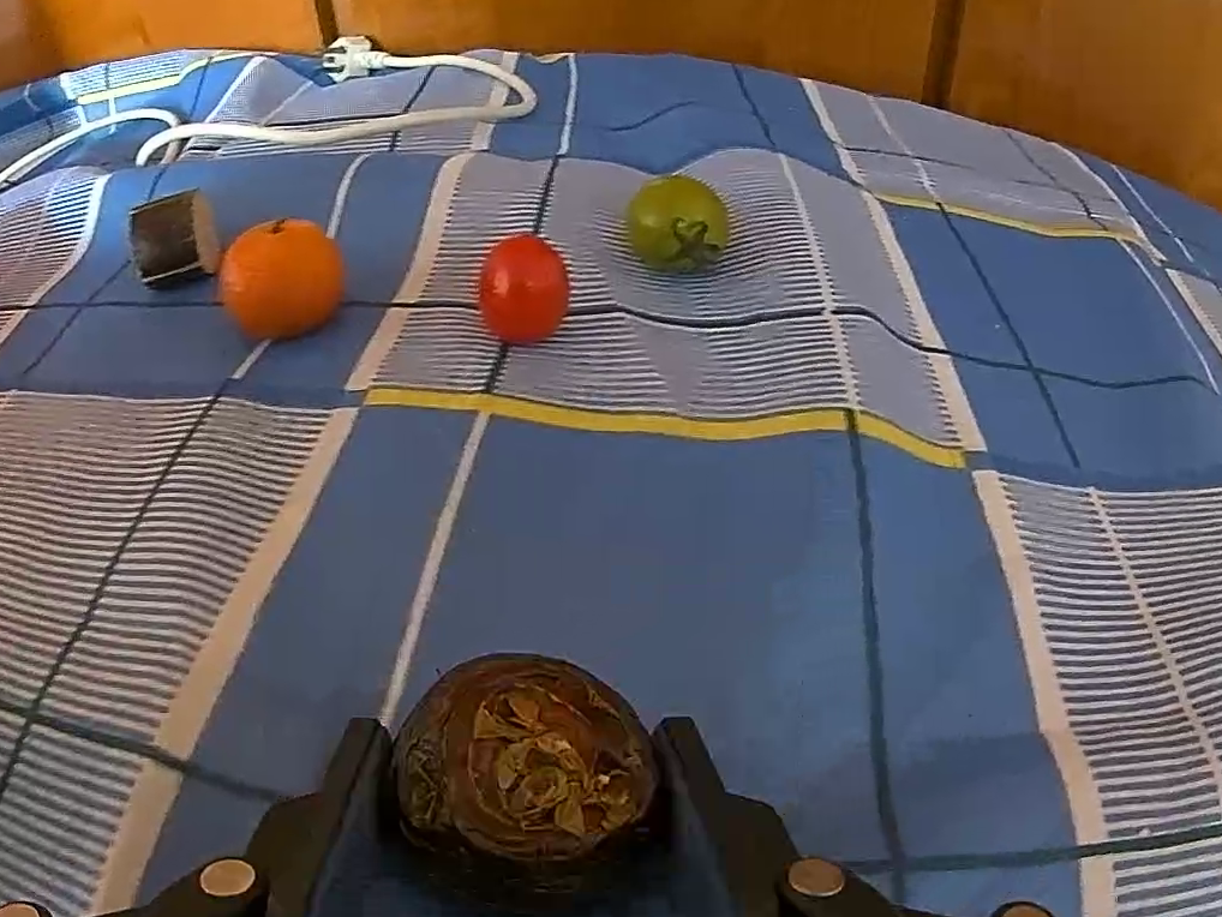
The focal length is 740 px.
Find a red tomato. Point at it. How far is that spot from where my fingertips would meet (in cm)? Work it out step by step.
Where the fingertips would meet: pixel (523, 741), depth: about 12.9 cm
Red tomato: pixel (523, 287), depth: about 18.8 cm
Ahead = object depth - fingertip depth = 18.8 - 12.9 = 5.9 cm
Right of the fingertips: about 0.1 cm
Down from the fingertips: about -10.3 cm
Distance = sqrt(ahead^2 + right^2 + down^2) = sqrt(5.9^2 + 0.1^2 + (-10.3)^2) = 11.9 cm
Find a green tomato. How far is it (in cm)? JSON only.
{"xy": [677, 221], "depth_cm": 20.4}
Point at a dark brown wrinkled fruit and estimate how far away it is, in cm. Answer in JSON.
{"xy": [529, 801], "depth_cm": 9.7}
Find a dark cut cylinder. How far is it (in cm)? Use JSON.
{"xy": [169, 239], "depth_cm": 22.1}
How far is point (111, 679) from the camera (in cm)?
13.7
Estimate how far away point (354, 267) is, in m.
0.230
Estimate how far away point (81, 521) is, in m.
0.169
